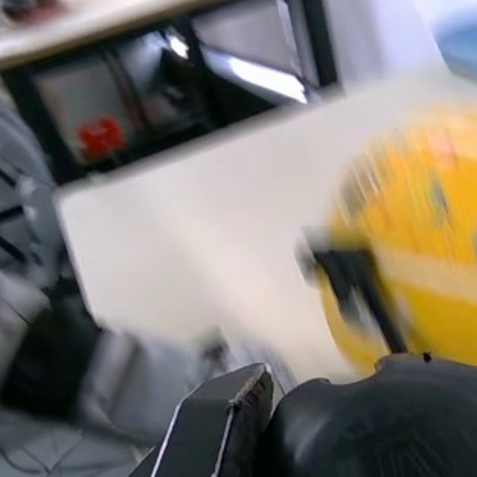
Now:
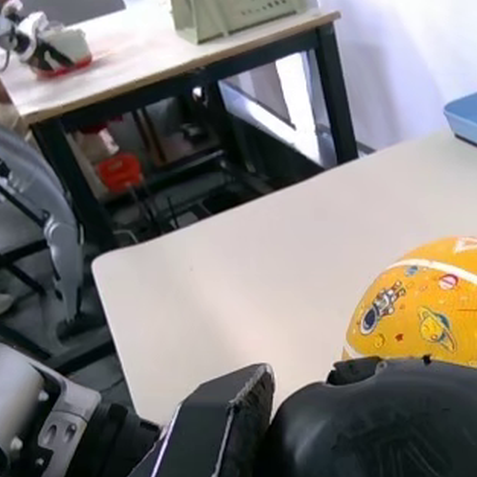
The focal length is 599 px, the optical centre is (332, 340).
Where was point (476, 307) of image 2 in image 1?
out of view
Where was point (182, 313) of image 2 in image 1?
[155, 250]
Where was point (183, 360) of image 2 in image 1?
[156, 296]
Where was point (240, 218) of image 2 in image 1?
[219, 156]
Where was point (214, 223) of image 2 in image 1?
[191, 162]
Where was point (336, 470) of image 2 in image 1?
on the gripper
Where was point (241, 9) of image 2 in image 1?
out of view
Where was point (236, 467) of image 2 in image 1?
on the gripper
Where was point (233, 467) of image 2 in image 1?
on the gripper
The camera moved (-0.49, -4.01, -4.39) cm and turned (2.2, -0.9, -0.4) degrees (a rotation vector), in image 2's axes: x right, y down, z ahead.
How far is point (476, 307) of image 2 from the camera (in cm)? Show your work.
In image 1: out of view, so can't triangulate
Estimated depth ≈ 30.9 cm
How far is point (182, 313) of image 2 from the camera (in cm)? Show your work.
In image 1: (155, 250)
Lens distortion: small
Corrected for the turn = (155, 250) rotated by (-2.2, 0.9, 0.4) degrees = (167, 273)
Disparity in y = 273 - 313 = -40 px
Pixels from centre = 273 - 340 = -67 px
Depth = (focal length * move down - pixels from centre * move ahead) / disparity = (599 * (-4.01) - (-67) * (-4.39)) / (-40) = (-2401.99 - 294.13) / (-40) = -2696.12 / (-40) = 67.4 cm
